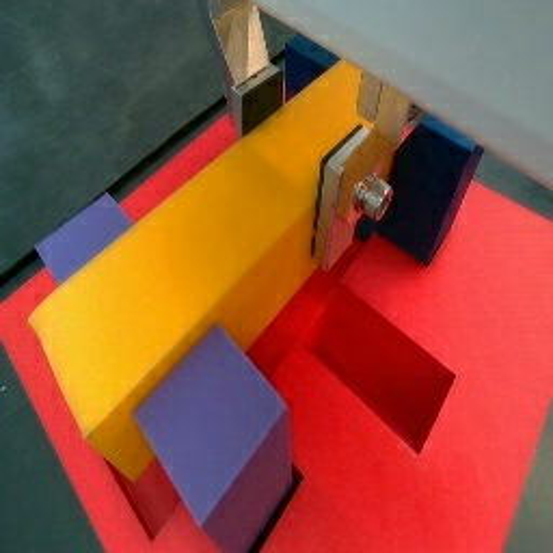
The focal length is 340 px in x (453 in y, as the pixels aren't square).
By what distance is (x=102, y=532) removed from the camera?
0.13m

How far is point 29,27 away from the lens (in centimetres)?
27.4

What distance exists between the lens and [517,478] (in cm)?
12.6

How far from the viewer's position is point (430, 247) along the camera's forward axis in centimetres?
16.5

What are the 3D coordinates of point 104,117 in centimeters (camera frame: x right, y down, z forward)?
(-14.7, -10.8, 30.0)

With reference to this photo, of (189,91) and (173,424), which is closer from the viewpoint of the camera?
(173,424)

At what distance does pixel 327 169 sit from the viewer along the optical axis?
107 mm

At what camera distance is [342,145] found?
115 millimetres

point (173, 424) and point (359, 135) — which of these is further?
point (359, 135)

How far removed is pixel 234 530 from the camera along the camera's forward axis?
0.10 meters

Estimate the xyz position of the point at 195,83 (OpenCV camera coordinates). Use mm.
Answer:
(-76, -150, 343)

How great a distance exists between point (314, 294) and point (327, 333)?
0.076ft

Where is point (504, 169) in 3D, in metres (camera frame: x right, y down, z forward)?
(0.199, -0.070, 0.285)

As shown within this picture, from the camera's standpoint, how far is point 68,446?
14.4 centimetres

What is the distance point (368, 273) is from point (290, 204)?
0.08 m

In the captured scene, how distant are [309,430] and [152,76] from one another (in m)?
0.29

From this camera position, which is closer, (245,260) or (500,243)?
(245,260)

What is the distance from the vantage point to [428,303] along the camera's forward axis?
0.17 m

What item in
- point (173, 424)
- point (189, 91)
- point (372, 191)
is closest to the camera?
point (173, 424)

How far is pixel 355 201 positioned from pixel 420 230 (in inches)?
2.75

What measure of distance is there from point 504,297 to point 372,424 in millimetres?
85

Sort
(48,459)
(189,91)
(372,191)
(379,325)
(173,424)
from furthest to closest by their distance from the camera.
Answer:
(189,91), (48,459), (379,325), (372,191), (173,424)

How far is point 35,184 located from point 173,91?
139 millimetres
